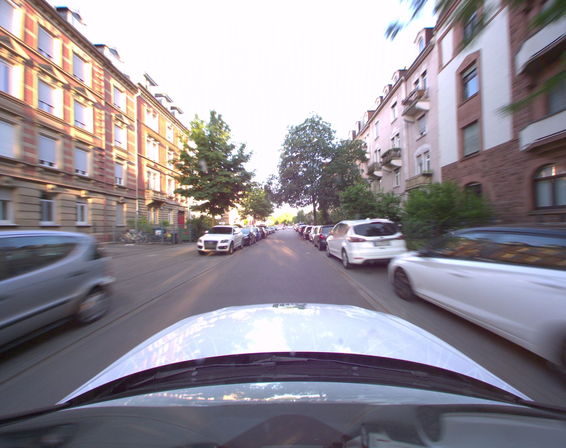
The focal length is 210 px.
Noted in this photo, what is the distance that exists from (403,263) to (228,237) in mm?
9742

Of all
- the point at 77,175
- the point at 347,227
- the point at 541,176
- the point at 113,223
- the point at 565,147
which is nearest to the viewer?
the point at 347,227

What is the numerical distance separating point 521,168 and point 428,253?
466 inches

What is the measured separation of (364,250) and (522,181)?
409 inches

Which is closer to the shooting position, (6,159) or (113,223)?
(6,159)

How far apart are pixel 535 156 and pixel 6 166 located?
2675 cm

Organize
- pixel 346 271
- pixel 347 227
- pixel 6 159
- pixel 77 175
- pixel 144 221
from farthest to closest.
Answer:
pixel 144 221
pixel 77 175
pixel 6 159
pixel 347 227
pixel 346 271

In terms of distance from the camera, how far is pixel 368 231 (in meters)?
6.58

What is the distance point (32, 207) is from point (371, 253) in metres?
18.9

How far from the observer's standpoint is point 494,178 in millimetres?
11835

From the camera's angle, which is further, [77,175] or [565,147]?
[77,175]

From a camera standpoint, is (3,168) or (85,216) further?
(85,216)

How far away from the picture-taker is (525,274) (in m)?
2.16

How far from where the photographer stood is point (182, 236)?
20137 millimetres

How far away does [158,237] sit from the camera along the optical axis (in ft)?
58.3

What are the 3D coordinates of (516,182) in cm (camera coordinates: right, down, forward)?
(1150, -200, 1063)

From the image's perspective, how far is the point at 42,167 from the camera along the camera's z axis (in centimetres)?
1300

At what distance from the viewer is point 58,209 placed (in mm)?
14178

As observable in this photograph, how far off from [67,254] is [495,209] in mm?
17488

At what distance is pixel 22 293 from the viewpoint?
259 centimetres

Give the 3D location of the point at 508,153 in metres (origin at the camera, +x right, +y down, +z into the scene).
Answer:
(11.65, -3.58, 11.13)

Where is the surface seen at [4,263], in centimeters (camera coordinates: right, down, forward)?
(-340, 49, 255)

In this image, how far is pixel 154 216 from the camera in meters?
24.8
